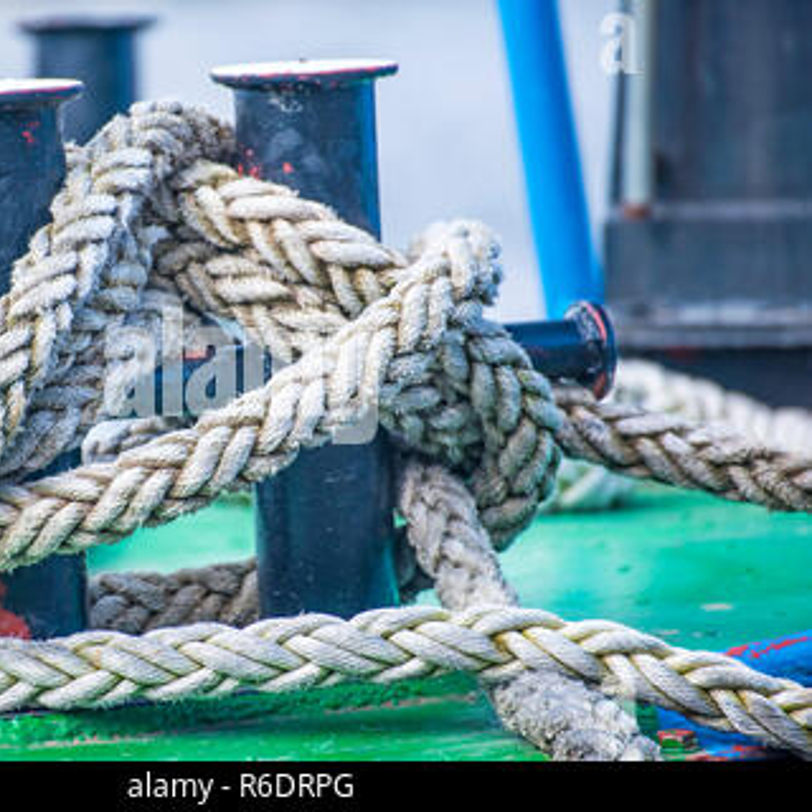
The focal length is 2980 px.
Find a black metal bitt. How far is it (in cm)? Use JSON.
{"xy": [171, 386], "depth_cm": 207.1}
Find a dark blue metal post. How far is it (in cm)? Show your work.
Position in the image: (331, 478)
Edge pixels: (310, 62), (331, 610)
Apparent span = √((331 - 310)² + (610 - 62)²) = 548 px
True span ≈ 38.8 cm
Distance = focal length × true span / apparent span = 2980 × 38.8 / 548 = 211.0 cm
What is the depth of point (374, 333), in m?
1.999
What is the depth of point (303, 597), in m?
2.117
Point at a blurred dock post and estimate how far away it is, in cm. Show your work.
Position in the image: (90, 64)
Edge pixels: (74, 16), (105, 123)
Apparent span = √((105 - 74)² + (123 - 16)²) = 111 px
True span ≈ 12.7 cm
Distance = focal length × true span / apparent span = 2980 × 12.7 / 111 = 341.0 cm
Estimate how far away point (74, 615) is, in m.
2.081
